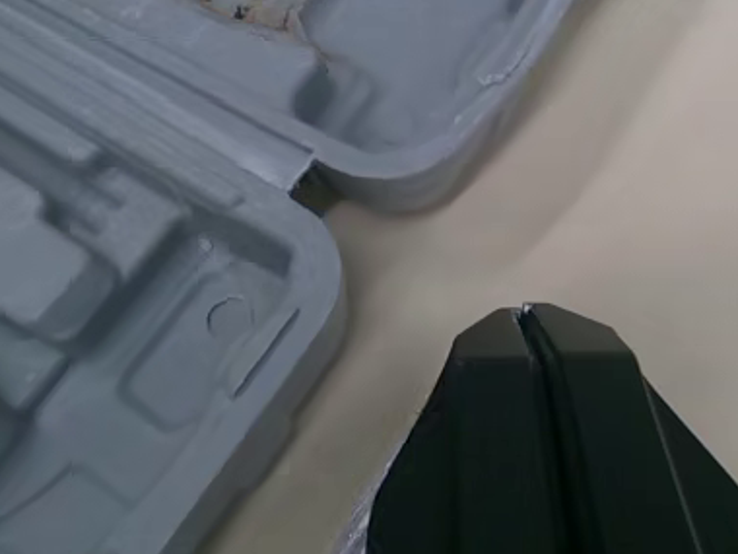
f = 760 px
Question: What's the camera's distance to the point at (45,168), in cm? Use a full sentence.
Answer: The z-distance from the camera to the point at (45,168) is 16cm.

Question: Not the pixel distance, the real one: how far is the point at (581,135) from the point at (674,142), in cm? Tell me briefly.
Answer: Straight-line distance, the point at (581,135) to the point at (674,142): 2cm.

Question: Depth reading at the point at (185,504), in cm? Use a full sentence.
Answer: The distance between the lens and the point at (185,504) is 11cm.

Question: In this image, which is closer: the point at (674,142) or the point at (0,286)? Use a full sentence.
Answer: Of the point at (674,142) and the point at (0,286), the lower depth value goes to the point at (0,286).

